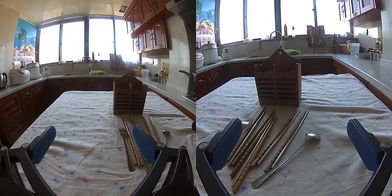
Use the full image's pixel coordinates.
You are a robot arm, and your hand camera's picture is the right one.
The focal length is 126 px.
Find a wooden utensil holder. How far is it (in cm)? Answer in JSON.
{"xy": [279, 83], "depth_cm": 38.7}
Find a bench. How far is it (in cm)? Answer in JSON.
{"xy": [342, 105], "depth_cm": 37.8}
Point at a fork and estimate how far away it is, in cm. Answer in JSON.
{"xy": [247, 122], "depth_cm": 31.9}
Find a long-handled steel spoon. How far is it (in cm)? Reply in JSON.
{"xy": [289, 156], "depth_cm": 20.4}
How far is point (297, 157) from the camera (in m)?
0.203
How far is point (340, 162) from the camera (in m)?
0.178
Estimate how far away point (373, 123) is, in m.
0.269
